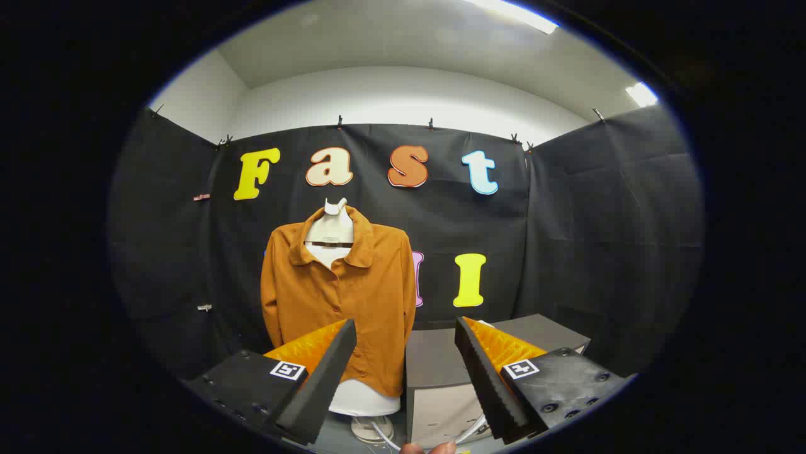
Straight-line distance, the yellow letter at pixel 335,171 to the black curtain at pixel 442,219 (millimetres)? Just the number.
584
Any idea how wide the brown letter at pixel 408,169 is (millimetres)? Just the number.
164
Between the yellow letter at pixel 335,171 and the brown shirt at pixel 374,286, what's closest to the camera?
brown shirt
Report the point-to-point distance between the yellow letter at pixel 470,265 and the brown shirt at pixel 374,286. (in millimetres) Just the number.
628
